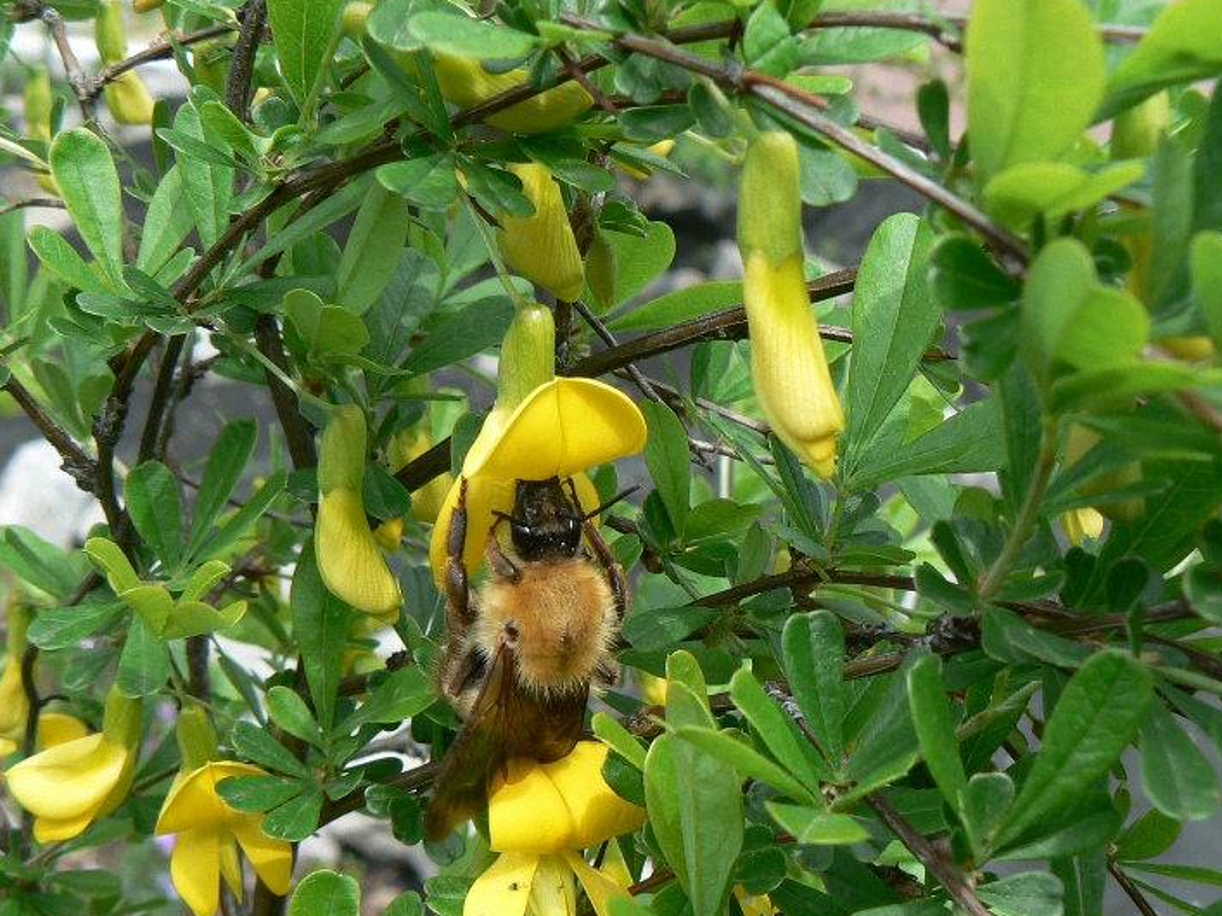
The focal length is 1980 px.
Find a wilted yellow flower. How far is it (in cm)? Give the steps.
Pixel: (783, 306)
Edge pixels: (761, 137), (816, 472)
Size in the image = √((816 − 761)² + (472 − 137)²) = 339 px
Real size ≈ 2.1 cm
Depth = focal length × real size / size in the image = 1980 × 2.1 / 339 = 12.3 cm
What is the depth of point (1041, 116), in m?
0.100
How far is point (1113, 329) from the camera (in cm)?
9.9
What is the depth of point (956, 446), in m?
0.135
